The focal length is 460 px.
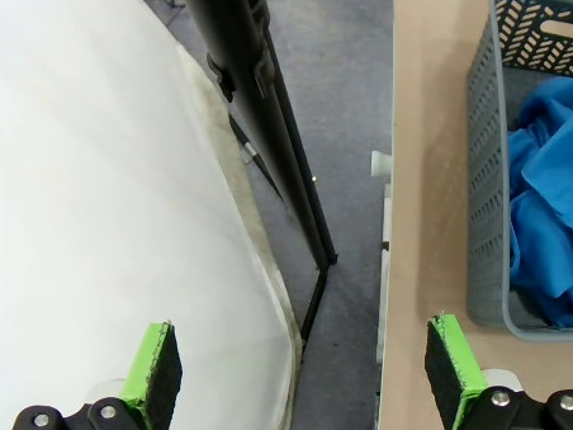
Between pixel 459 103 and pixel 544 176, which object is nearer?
pixel 544 176

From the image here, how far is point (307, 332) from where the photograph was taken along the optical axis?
125.4 centimetres

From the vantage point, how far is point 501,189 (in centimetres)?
31.4

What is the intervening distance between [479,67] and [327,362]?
3.373ft

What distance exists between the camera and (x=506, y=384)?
0.324 ft

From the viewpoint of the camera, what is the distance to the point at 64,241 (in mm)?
440

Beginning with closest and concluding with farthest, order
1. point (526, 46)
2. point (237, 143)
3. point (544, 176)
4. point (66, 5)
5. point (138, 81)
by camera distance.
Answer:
point (544, 176)
point (526, 46)
point (66, 5)
point (138, 81)
point (237, 143)

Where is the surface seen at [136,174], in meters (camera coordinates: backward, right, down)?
(-0.698, -0.237, -0.062)

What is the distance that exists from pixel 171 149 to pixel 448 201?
0.670 meters

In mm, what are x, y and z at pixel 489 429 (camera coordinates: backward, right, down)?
(-83, 42, 46)

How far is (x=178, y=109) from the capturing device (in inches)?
45.65

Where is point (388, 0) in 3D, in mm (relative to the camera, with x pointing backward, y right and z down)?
(-1489, 353, -764)

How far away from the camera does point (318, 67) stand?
57.80 inches

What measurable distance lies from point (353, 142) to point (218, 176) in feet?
1.406

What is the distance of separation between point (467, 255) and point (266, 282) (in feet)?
2.761

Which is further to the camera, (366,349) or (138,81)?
(366,349)

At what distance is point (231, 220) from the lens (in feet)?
3.870

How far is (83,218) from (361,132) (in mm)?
1052

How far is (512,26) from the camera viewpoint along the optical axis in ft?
1.263

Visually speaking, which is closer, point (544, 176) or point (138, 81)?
point (544, 176)

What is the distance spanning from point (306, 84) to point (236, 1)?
1.331 meters

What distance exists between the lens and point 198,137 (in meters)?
1.250

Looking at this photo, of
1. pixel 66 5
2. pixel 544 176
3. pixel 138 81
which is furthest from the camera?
pixel 138 81
